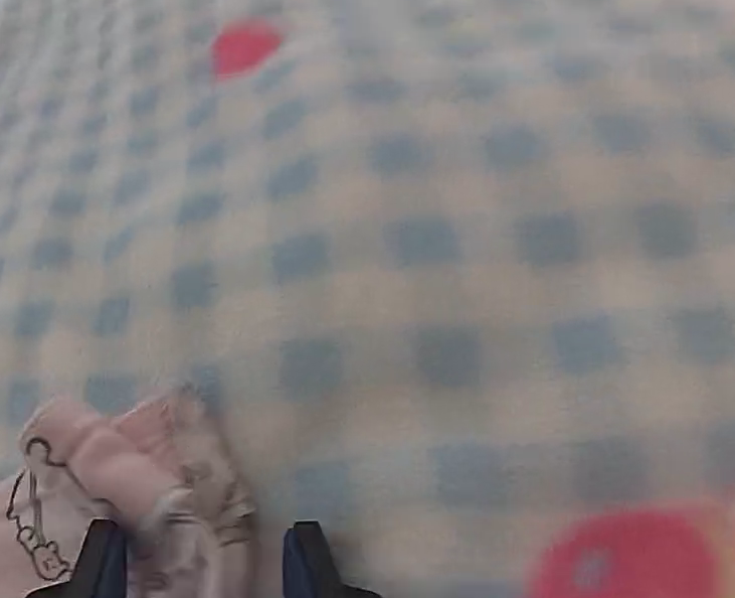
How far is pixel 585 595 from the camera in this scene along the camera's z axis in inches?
4.28

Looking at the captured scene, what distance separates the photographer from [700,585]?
0.345 ft

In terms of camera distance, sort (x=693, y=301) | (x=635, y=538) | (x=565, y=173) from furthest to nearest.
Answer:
(x=565, y=173)
(x=693, y=301)
(x=635, y=538)

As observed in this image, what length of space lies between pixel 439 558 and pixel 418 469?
0.066ft

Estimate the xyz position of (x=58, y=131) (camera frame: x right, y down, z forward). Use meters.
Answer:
(-0.133, -0.080, 0.247)

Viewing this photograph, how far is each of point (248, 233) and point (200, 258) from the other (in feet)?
0.053

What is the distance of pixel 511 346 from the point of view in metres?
0.143

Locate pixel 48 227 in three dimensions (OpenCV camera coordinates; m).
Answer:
(-0.115, -0.029, 0.206)

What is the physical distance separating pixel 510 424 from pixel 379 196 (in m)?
0.076

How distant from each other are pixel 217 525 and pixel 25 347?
10.2 centimetres

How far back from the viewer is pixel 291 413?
0.142m

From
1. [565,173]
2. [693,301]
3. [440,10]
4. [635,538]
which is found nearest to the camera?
[635,538]

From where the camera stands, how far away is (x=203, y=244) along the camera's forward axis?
181mm

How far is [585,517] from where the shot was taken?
118mm

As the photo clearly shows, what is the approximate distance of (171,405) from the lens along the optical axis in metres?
0.142

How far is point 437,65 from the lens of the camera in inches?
8.26

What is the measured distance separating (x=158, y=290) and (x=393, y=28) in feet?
0.460

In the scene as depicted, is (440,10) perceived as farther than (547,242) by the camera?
Yes

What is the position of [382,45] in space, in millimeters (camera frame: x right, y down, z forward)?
(10, -96, 224)

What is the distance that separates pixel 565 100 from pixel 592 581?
0.142 meters

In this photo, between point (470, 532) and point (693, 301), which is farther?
point (693, 301)

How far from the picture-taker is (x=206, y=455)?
0.435ft

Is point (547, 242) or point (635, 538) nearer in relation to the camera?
point (635, 538)
